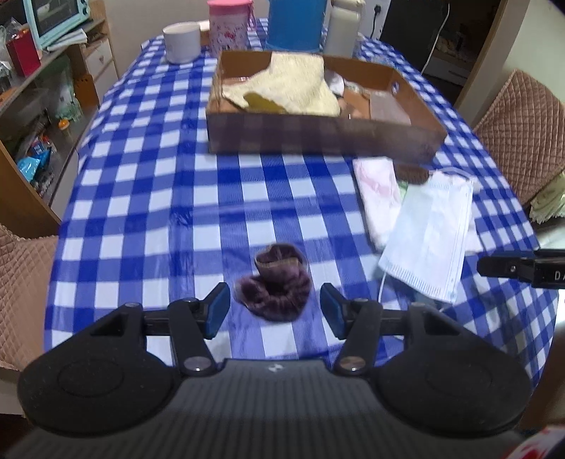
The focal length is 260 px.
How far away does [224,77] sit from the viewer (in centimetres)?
42.5

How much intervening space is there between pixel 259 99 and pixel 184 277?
0.809 ft

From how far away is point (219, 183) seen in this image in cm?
30.0

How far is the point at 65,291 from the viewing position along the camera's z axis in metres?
0.208

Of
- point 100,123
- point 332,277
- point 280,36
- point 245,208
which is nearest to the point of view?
point 332,277

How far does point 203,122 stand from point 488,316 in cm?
47.6

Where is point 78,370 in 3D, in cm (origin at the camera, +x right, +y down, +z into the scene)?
(-5.0, 3.8, 4.5)

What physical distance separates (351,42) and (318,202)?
430 millimetres

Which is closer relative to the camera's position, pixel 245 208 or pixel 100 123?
pixel 245 208

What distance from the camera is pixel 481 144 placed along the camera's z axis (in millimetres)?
438

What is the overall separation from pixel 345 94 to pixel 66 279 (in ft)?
1.708

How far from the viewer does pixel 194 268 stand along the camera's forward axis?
0.242 metres

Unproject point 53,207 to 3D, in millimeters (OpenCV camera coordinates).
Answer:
(-722, -54, 632)

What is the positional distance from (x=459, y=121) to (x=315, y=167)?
0.446m

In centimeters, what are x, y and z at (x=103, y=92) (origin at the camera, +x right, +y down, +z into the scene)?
(-80.0, -61.1, 92.0)

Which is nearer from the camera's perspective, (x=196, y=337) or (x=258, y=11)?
(x=196, y=337)

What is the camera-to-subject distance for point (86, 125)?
823mm

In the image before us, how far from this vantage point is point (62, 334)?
7.24 inches

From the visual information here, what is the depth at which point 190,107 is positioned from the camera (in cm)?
37.9

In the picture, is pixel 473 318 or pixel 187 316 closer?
pixel 187 316

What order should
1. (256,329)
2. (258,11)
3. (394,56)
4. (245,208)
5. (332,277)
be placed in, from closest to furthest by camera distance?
(256,329)
(332,277)
(245,208)
(394,56)
(258,11)

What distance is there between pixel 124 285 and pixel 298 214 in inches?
7.81

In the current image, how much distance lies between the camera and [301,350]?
21.0 cm
